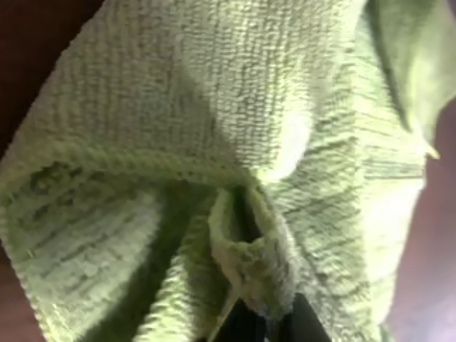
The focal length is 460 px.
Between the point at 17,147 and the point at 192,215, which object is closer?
the point at 17,147

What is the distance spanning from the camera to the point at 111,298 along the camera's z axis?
0.352ft

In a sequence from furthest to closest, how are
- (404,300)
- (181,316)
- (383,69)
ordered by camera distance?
(404,300), (383,69), (181,316)

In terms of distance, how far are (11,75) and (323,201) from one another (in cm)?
8.4

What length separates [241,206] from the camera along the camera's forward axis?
0.341ft

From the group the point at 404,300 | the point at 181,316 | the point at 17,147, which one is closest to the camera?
the point at 17,147

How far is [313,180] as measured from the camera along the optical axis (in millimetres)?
130

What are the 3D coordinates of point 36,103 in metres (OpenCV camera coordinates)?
(-0.036, -0.013, 0.090)

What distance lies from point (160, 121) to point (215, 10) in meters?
0.028

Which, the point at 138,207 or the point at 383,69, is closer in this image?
the point at 138,207

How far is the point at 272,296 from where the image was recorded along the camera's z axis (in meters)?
0.084

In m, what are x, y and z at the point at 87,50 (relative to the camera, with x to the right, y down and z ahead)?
(-0.028, -0.024, 0.093)

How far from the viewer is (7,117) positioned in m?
0.091

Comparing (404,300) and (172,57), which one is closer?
(172,57)

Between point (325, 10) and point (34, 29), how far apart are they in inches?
2.50

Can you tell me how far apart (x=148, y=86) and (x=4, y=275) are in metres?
0.049

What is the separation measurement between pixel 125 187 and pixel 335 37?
0.199 feet

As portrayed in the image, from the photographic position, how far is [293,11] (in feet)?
0.343

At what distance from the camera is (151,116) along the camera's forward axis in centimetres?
9.6

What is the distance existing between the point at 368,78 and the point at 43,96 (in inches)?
4.64

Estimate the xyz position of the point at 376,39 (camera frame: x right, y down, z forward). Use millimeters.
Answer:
(54, -48, 160)

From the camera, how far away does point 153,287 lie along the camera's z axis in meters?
0.113

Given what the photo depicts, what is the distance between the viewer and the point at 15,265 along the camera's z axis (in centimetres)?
9.5
